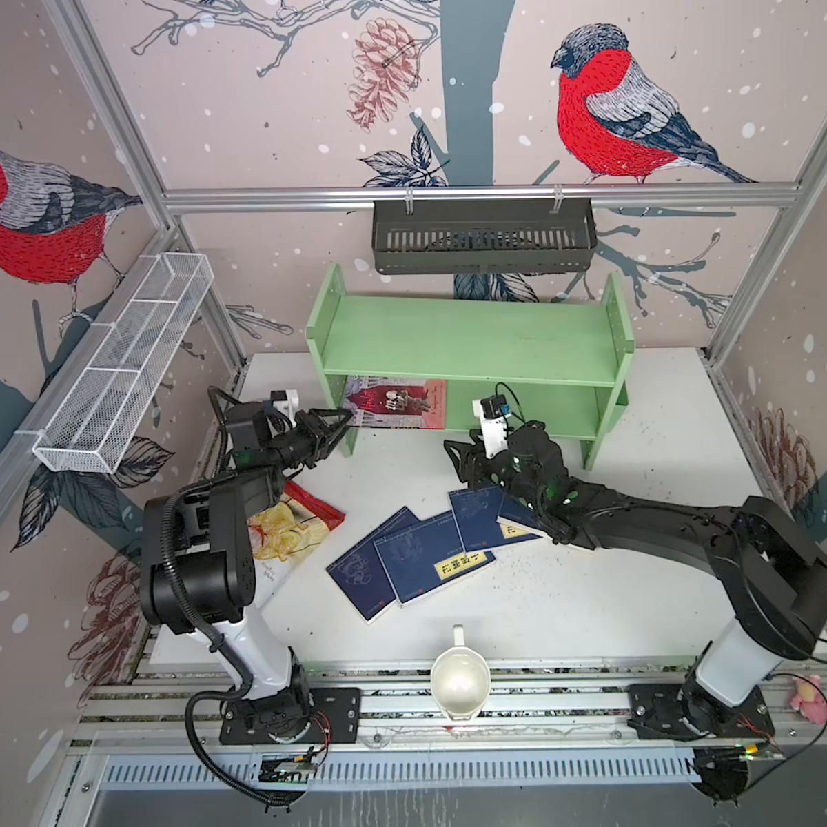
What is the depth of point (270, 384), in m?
1.184
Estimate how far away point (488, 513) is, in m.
0.936
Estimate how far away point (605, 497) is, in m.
0.636
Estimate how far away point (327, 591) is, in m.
0.867
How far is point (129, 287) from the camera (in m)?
0.850
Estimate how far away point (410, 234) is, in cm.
95.3
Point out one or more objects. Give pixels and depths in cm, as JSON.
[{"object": "white ceramic pitcher", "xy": [460, 676], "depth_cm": 76.6}, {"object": "leftmost blue book", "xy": [360, 573], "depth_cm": 87.6}, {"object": "black hanging slotted basket", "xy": [410, 235], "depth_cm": 95.3}, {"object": "pink small toy", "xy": [807, 697], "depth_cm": 73.8}, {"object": "white wire mesh tray", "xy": [105, 398], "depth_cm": 74.4}, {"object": "aluminium mounting rail", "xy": [809, 711], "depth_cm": 72.9}]
